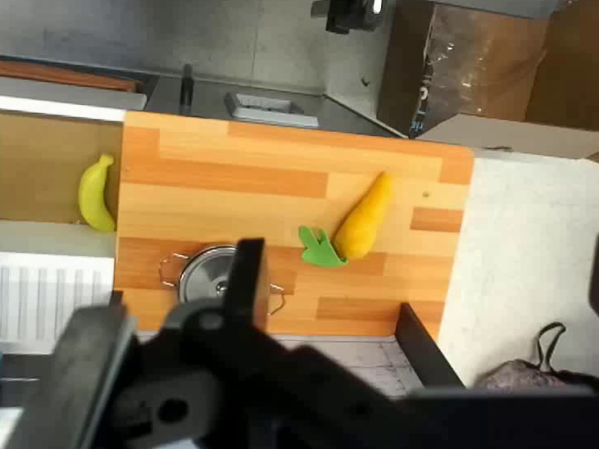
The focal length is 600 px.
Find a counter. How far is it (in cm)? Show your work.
Location: (231, 157)
Endpoints: (117, 219), (455, 250)
Size in the image = √((455 − 117)² + (250 − 219)²) = 339 px
True size ≈ 38.5 cm
Depth = focal length × true size / size in the image = 600 × 38.5 / 339 = 68.1 cm
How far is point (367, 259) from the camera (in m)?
0.698
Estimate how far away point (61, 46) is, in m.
1.077
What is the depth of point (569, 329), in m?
1.465
